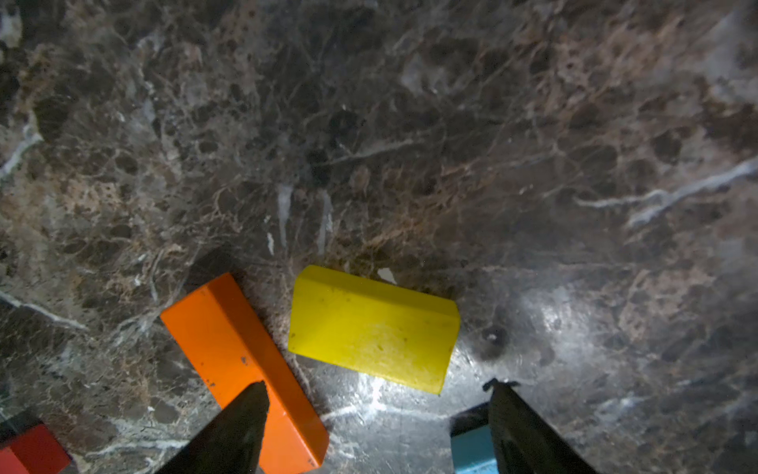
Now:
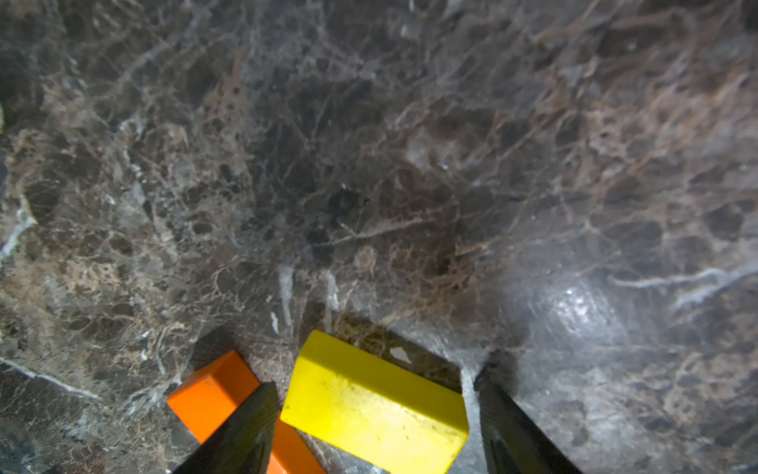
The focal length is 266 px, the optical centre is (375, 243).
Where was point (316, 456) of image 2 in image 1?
[302, 385]
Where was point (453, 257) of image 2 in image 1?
[439, 178]
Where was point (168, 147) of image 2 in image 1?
[182, 66]
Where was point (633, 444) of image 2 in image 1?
[592, 362]
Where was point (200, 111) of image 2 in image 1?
[216, 32]
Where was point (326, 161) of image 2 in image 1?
[329, 83]
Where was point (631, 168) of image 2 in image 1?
[592, 96]
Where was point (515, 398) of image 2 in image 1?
[489, 318]
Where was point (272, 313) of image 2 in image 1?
[269, 234]
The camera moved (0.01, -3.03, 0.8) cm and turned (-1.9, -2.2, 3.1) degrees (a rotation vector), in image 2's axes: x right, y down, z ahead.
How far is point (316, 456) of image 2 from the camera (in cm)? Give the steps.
Same point in image 1: (302, 385)
Lens distortion: small, but non-square pixels can throw off triangulation
Depth ≈ 11.9 cm
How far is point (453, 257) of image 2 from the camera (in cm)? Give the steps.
Same point in image 1: (439, 178)
Lens distortion: small
With the camera's turn undone = (439, 178) rotated by (1.9, 2.2, -3.1) degrees = (447, 164)
Shift in y = 164 - 257 = -93 px
Pixels from centre = 164 - 243 = -79 px
Depth = (focal length * move down - pixels from centre * move ahead) / shift = (266 * (-3.03) - (-79) * 0.8) / (-93) = (-805.98 - (-63.2)) / (-93) = -742.78 / (-93) = 8.0 cm
